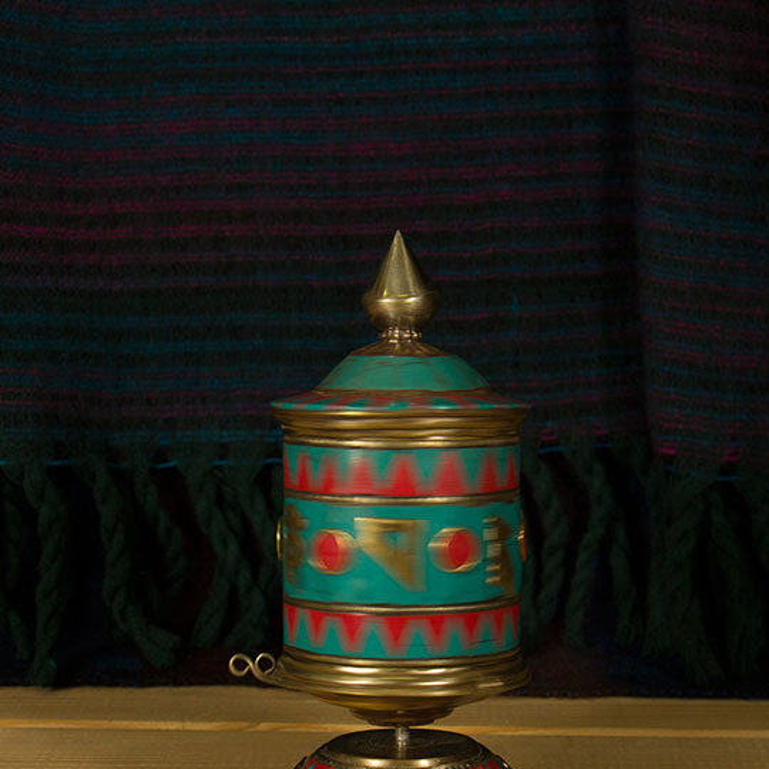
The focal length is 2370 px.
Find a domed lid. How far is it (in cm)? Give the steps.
Pixel: (400, 376)
Edges: (272, 405), (526, 405)
Span in the image = 526 - 272 = 254 px
Physical span ≈ 7.7 cm
Depth = focal length · physical span / span in the image = 2370 · 7.7 / 254 = 71.8 cm
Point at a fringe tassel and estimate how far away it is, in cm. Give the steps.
Pixel: (126, 567)
Edges: (91, 457), (155, 667)
Span in the image = √((155 - 91)² + (667 - 457)²) = 220 px
Physical span ≈ 8.7 cm
Depth = focal length · physical span / span in the image = 2370 · 8.7 / 220 = 93.7 cm
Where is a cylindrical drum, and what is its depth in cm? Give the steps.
Pixel: (400, 527)
Edges: (396, 237), (400, 724)
Span in the image = √((400 - 396)² + (724 - 237)²) = 487 px
Physical span ≈ 14.7 cm
Depth = focal length · physical span / span in the image = 2370 · 14.7 / 487 = 71.5 cm
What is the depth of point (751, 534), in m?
0.936
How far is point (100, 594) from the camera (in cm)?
97.3
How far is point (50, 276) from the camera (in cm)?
95.0
